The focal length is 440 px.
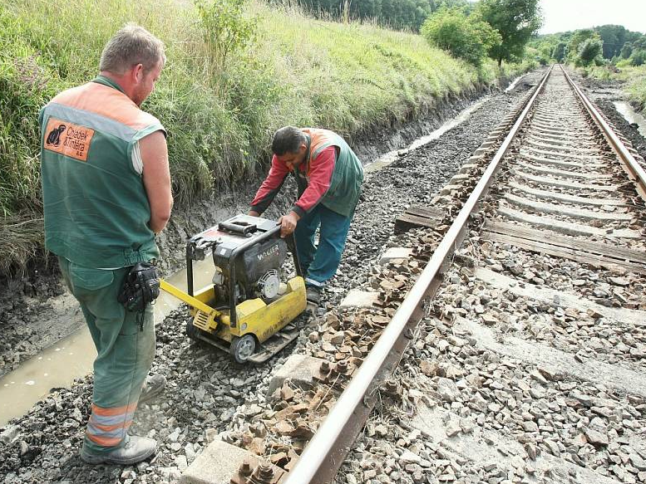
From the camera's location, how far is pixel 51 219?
2256 mm

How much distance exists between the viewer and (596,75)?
38568 millimetres

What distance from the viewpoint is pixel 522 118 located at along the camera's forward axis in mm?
11185

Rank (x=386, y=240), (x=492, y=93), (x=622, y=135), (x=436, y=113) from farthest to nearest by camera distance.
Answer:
(x=492, y=93) > (x=436, y=113) > (x=622, y=135) > (x=386, y=240)

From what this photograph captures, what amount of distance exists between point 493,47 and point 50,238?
118 feet

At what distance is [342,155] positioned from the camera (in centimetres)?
395

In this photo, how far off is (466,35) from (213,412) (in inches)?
931

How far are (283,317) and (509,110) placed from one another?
15429mm

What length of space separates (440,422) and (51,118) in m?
2.38

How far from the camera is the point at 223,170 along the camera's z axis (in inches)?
215

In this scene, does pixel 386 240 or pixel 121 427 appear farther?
pixel 386 240

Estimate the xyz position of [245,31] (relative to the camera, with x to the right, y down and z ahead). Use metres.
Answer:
(-1.08, -2.94, 6.14)

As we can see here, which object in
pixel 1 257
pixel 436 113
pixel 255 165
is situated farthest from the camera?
pixel 436 113

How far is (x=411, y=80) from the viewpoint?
12.6 metres

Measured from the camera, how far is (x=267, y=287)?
334 centimetres

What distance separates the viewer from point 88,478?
95.4 inches

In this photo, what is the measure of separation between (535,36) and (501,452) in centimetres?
4507

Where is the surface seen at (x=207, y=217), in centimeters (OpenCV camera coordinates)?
(-139, -30, 531)

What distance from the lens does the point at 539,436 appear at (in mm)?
2013

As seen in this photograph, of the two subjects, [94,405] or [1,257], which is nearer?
[94,405]

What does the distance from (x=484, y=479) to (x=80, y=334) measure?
3.40 m

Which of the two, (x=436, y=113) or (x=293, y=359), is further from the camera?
(x=436, y=113)

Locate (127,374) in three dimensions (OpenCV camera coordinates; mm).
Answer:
(-1092, 739, 2475)
